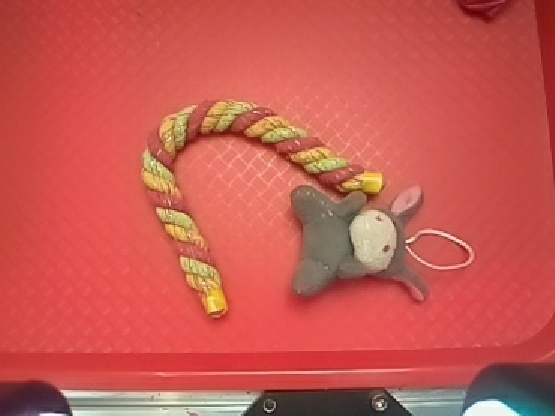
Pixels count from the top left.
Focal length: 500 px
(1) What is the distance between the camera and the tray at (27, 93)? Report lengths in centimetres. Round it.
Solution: about 30 cm
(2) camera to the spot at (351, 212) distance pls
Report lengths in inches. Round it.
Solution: about 11 in
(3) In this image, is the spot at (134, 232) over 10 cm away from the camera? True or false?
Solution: true
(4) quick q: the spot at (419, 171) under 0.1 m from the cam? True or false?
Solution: false
